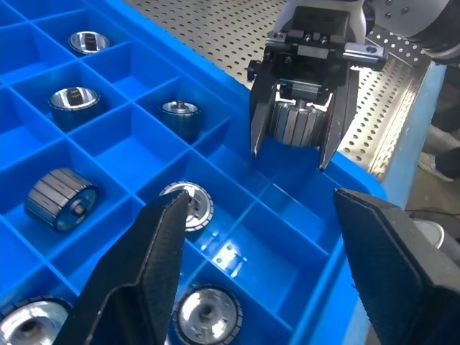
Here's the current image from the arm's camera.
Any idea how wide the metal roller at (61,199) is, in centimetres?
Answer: about 3.3 cm
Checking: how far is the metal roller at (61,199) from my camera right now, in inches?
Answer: about 6.1 in
